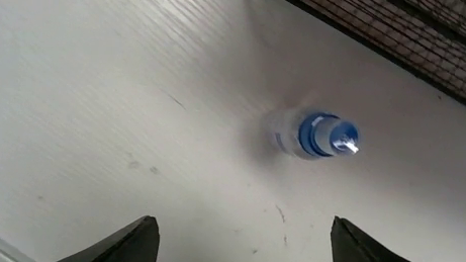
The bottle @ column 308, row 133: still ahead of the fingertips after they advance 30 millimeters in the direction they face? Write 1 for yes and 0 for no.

1

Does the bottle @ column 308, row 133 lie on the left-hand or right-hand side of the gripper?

The bottle @ column 308, row 133 is positioned to the gripper's right.

